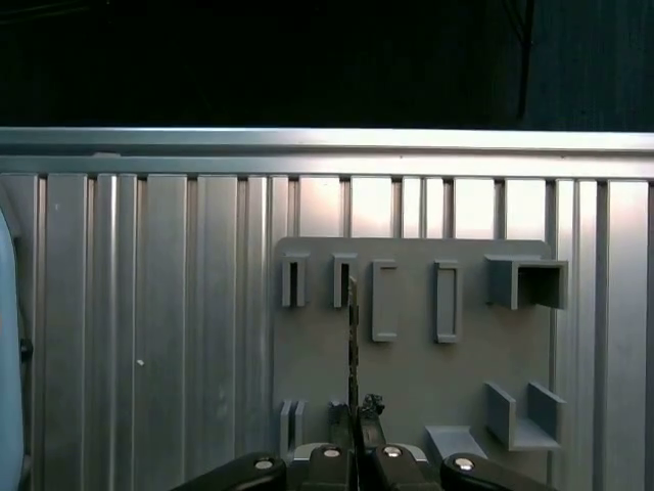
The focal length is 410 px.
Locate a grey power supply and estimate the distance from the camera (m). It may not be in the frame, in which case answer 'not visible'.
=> not visible
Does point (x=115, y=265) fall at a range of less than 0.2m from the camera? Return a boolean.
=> False
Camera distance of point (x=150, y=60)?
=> 1.136m.
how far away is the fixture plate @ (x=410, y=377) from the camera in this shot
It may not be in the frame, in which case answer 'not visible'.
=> 0.303m.
